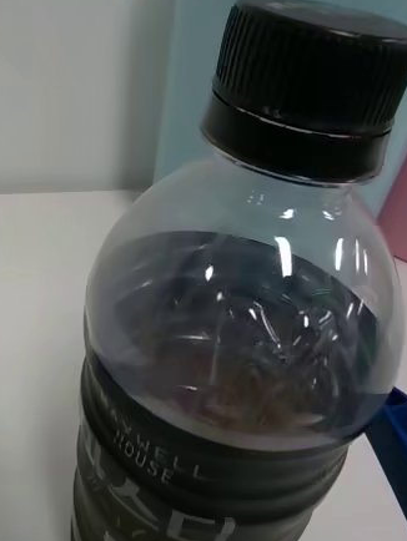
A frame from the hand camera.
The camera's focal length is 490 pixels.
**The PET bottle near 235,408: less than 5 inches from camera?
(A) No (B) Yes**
B

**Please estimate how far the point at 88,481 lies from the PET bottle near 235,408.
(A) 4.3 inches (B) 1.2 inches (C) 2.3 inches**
C

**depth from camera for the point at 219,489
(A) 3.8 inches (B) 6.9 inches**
A

